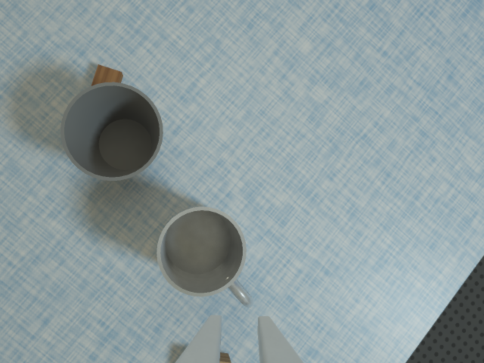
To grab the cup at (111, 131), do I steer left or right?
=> Measured against the claw, the cup at (111, 131) lies left.
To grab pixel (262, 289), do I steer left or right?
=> Measured against the claw, pixel (262, 289) lies right.
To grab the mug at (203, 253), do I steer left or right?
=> Measured against the claw, the mug at (203, 253) lies left.
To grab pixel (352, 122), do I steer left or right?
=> Measured against the claw, pixel (352, 122) lies right.
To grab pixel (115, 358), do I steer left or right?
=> Measured against the claw, pixel (115, 358) lies left.
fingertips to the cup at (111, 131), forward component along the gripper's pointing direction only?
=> To be level with the cup at (111, 131), the gripper must still advance 302 mm.
